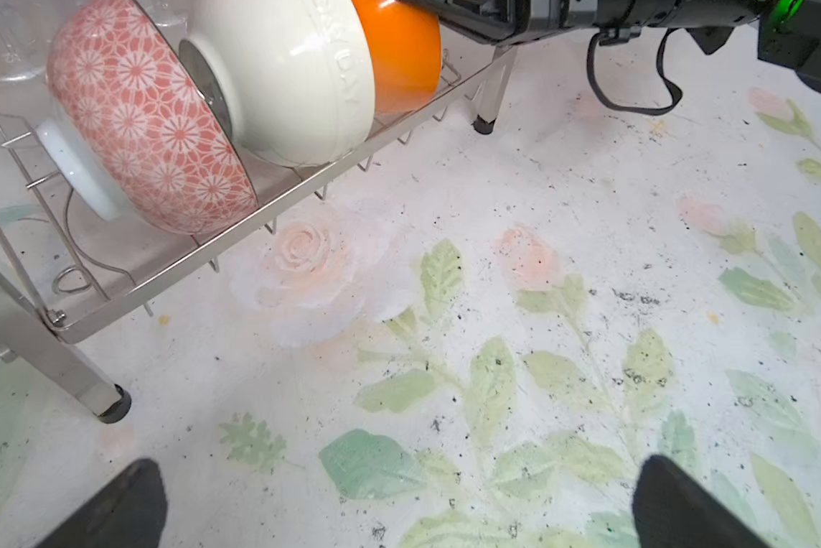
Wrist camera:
The estimated width of the pink patterned bowl at (120, 82) is 0.046 metres.
As for the pink patterned bowl at (120, 82) and the orange bowl at (398, 26), the farther away is the orange bowl.
